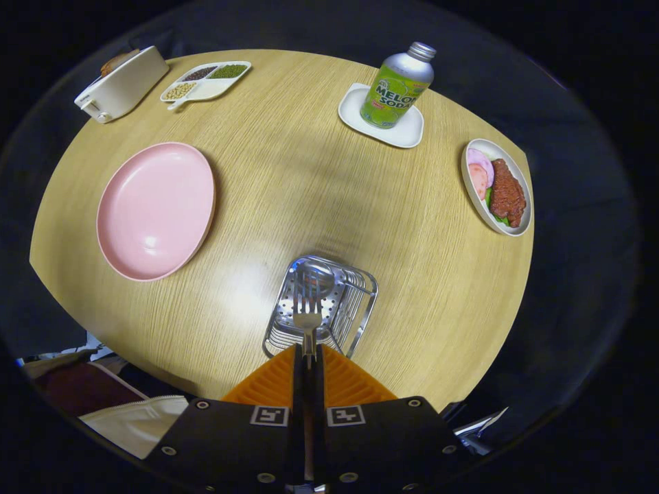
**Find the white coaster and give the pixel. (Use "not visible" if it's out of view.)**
(411, 130)

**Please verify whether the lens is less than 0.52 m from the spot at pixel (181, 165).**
Yes

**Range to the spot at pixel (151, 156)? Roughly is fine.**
Approx. 0.22 m

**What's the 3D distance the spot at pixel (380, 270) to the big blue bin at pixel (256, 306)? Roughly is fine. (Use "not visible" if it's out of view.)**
not visible

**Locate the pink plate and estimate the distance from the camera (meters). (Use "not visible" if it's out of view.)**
(156, 210), 0.23 m

